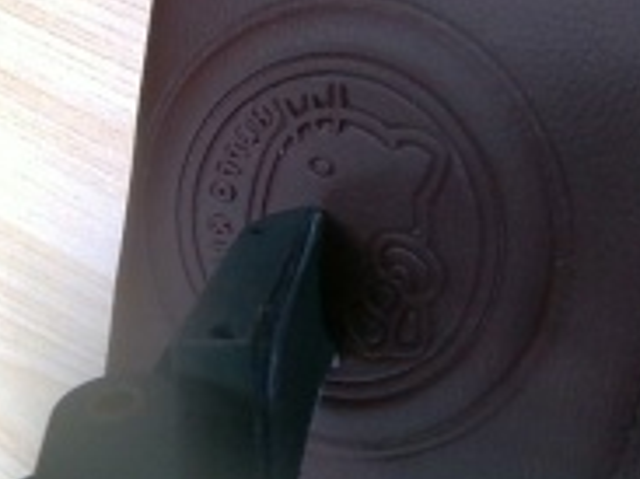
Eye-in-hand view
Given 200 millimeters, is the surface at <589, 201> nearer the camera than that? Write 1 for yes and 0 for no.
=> 1
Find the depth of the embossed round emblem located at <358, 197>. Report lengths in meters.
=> 0.102 meters from the camera.
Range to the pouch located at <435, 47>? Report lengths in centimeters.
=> Roughly 9.4 centimeters.
